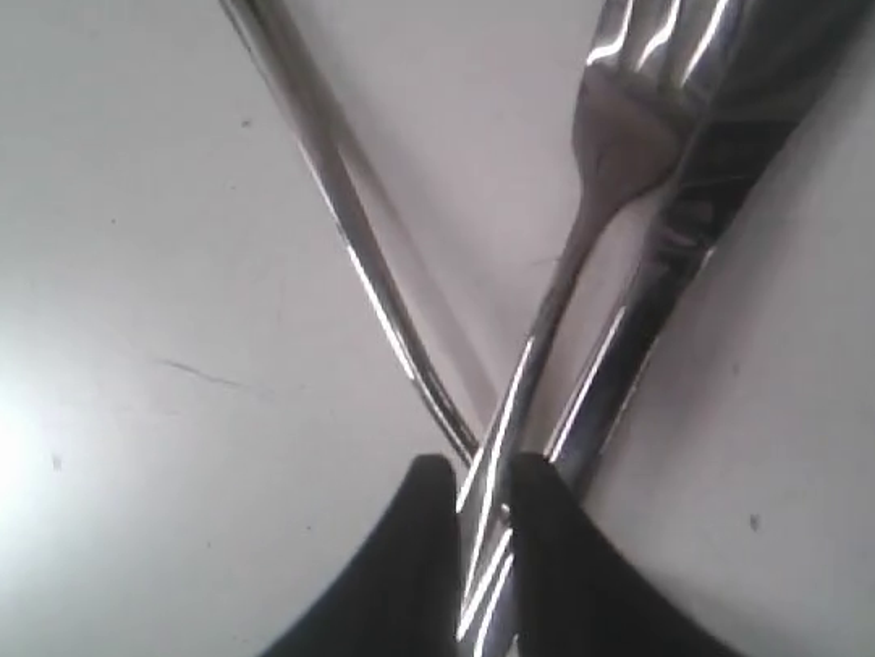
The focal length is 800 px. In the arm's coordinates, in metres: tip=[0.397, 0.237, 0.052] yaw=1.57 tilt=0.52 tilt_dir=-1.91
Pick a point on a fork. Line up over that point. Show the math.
Fork: pixel (628, 127)
Spot straight below the gripper: (584, 477)
Gap right in the image ≈ 0.004 m
Gap up in the image ≈ 0.069 m
Image right, in the arm's axes = (cos(yaw), sin(yaw)) = (cos(1.57), sin(1.57)) = (0.001, 1.000)
Image up, in the arm's axes = (-sin(yaw), cos(yaw)) = (-1.000, 0.001)
Move = gap right * image right + gap up * image up = 0.004 * (0.001, 1.000) + 0.069 * (-1.000, 0.001) = (-0.069, 0.004) m
New position = tip + move = (0.397, 0.237) + (-0.069, 0.004) = (0.328, 0.241) m
Distance to move = sqrt((-0.069)^2 + 0.004^2) = 0.069 m
Lined up before moving (within 0.02 m)? 0.069 >= 0.02, so no
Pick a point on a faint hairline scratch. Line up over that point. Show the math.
Faint hairline scratch: pixel (186, 368)
Spot straight below the gripper: (584, 477)
Gap right in the image ≈ -0.124 m
Gap up in the image ≈ 0.006 m
Image right, in the arm's axes = (cos(yaw), sin(yaw)) = (cos(1.57), sin(1.57)) = (0.001, 1.000)
Image up, in the arm's axes = (-sin(yaw), cos(yaw)) = (-1.000, 0.001)
Move = gap right * image right + gap up * image up = -0.124 * (0.001, 1.000) + 0.006 * (-1.000, 0.001) = (-0.006, -0.124) m
New position = tip + move = (0.397, 0.237) + (-0.006, -0.124) = (0.391, 0.113) m
Distance to move = sqrt((-0.006)^2 + (-0.124)^2) = 0.124 m
Lined up before moving (within 0.02 m)? 0.124 >= 0.02, so no
